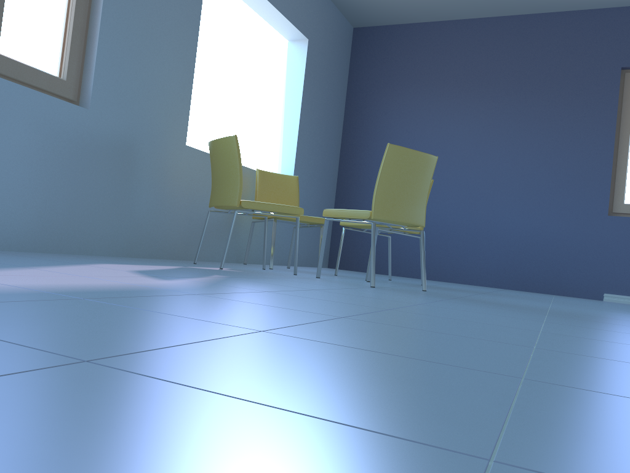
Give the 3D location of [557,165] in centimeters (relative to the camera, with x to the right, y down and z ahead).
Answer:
(212, -62, 476)

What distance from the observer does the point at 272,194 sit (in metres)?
3.96

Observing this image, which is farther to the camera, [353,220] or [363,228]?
[363,228]

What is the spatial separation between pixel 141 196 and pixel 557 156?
356 centimetres

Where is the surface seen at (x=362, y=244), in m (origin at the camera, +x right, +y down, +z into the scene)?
(0.48, 0.08, 5.44)

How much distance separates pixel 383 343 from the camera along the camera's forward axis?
87 centimetres

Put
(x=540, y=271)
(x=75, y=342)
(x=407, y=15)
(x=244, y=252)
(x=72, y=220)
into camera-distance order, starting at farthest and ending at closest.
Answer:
(x=407, y=15), (x=540, y=271), (x=244, y=252), (x=72, y=220), (x=75, y=342)

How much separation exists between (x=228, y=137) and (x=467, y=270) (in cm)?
295

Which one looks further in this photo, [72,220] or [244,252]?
[244,252]

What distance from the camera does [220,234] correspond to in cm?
379

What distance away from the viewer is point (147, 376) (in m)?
0.51

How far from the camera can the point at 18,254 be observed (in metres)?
2.22

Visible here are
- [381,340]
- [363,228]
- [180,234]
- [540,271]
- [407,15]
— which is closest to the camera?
[381,340]

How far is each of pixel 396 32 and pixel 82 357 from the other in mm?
5454

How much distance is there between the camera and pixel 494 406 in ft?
1.77

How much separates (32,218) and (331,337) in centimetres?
204

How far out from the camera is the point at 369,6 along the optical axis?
5.14 m

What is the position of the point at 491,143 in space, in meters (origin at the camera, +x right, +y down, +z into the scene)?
(1.62, -0.85, 5.00)

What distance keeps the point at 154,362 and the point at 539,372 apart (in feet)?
1.72

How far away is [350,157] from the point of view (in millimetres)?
5559

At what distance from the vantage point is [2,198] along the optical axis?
2.30 m

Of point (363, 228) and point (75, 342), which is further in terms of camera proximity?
point (363, 228)

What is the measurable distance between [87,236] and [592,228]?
13.0 ft
